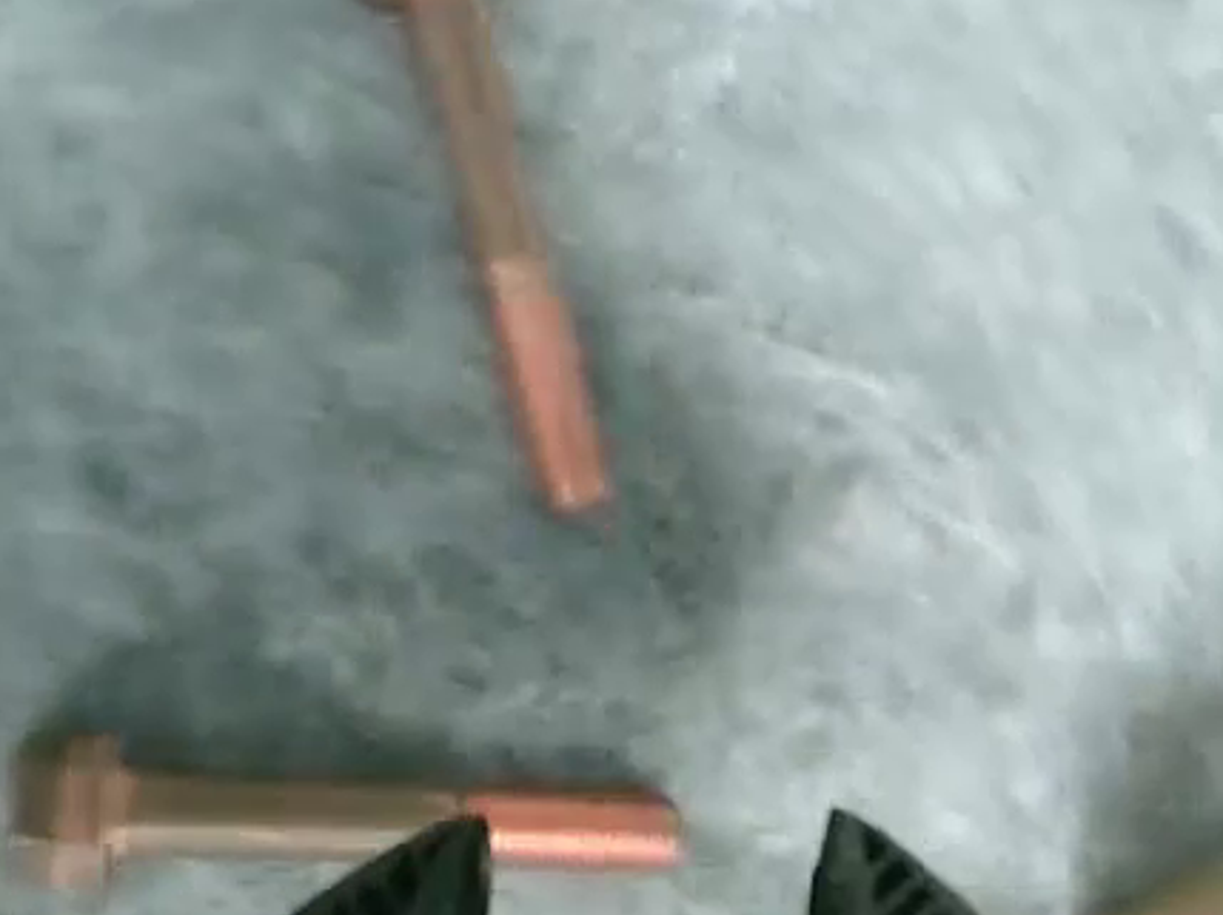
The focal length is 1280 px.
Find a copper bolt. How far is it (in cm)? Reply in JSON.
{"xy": [86, 813], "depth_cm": 13.3}
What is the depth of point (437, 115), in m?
0.153
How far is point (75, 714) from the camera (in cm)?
13.8
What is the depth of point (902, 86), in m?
0.172
